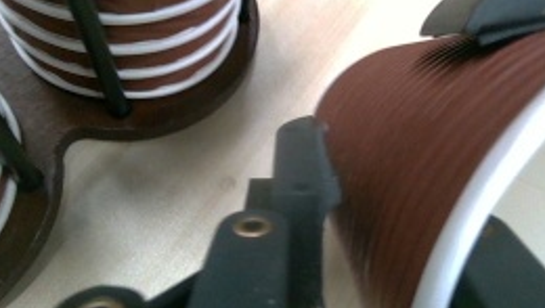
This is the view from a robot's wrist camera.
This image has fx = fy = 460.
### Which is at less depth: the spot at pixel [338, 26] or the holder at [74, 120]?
holder at [74, 120]

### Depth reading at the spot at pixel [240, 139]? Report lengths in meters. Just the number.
0.182

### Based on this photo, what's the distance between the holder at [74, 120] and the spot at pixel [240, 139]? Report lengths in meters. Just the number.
0.061

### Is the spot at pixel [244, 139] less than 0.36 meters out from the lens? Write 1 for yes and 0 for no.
1

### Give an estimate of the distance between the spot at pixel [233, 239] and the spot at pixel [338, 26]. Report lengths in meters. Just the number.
0.166

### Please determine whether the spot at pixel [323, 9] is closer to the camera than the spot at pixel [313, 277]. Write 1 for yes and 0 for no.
0

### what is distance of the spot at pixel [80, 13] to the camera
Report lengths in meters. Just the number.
0.112

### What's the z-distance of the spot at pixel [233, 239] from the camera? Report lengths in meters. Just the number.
0.068

